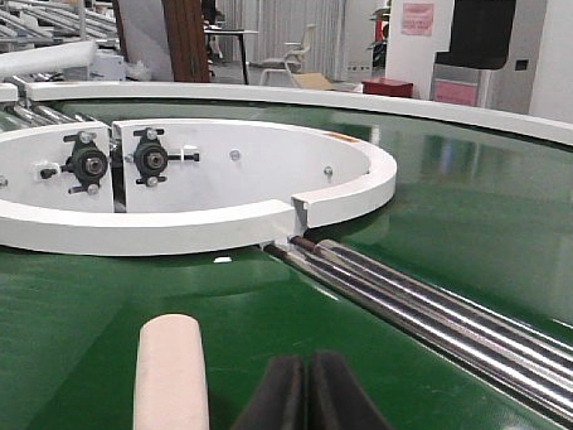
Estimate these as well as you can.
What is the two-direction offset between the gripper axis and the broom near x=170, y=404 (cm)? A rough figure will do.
The gripper should go 7 centimetres left and 12 centimetres down.
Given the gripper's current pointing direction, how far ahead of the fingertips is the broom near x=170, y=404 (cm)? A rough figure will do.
About 17 centimetres, forward only.
